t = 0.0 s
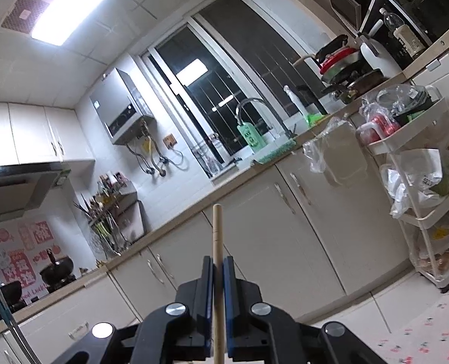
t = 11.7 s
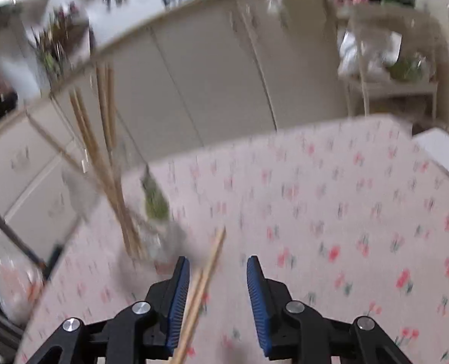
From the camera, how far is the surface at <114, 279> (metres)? It's about 0.2 m away.
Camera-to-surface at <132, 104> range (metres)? Depth: 1.1 m.
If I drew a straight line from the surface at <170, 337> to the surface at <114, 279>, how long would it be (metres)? It comes to 0.2 m.
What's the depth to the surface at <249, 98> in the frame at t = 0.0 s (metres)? Maybe 1.5 m.
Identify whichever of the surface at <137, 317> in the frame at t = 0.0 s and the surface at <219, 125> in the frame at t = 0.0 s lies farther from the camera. The surface at <219, 125> in the frame at t = 0.0 s, by depth.
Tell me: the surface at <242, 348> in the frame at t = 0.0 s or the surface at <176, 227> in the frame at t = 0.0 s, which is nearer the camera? The surface at <242, 348> in the frame at t = 0.0 s is closer.
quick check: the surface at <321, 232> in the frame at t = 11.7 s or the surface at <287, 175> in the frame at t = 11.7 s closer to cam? The surface at <321, 232> in the frame at t = 11.7 s is closest.
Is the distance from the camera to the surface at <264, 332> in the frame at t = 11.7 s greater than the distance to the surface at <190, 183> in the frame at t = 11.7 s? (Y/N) N.
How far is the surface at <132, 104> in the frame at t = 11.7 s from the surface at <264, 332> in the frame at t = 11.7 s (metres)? About 1.2 m apart.
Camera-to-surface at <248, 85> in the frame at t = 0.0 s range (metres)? 1.7 m.
